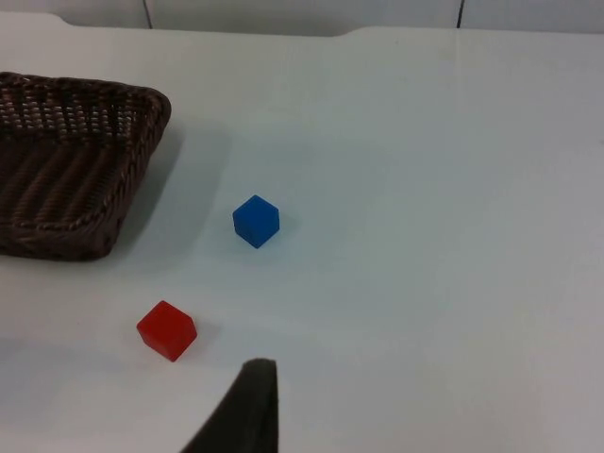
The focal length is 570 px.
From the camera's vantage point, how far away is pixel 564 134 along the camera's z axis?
0.596 meters

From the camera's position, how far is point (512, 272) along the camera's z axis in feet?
1.587

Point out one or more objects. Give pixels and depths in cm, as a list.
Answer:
- small blue cube [256, 222]: 49.1 cm
- red cube [167, 330]: 42.3 cm

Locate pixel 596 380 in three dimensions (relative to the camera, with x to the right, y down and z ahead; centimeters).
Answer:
(21.3, 10.0, 41.9)

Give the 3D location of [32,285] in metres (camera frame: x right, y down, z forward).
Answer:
(-0.226, 0.036, 0.489)

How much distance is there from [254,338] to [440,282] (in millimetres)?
161

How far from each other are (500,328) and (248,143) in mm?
310

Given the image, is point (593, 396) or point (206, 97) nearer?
point (593, 396)

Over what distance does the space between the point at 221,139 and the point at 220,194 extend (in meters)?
0.084

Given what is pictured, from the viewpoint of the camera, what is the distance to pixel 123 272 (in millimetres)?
495

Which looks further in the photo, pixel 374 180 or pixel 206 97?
pixel 206 97

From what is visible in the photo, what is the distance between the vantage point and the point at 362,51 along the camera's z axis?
2.321 feet

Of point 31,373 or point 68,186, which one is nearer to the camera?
point 31,373

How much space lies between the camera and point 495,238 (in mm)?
509

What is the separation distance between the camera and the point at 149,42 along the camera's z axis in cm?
73.0

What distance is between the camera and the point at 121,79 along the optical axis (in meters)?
0.680

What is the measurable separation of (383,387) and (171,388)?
0.510 ft

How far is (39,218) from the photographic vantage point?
1.725 ft
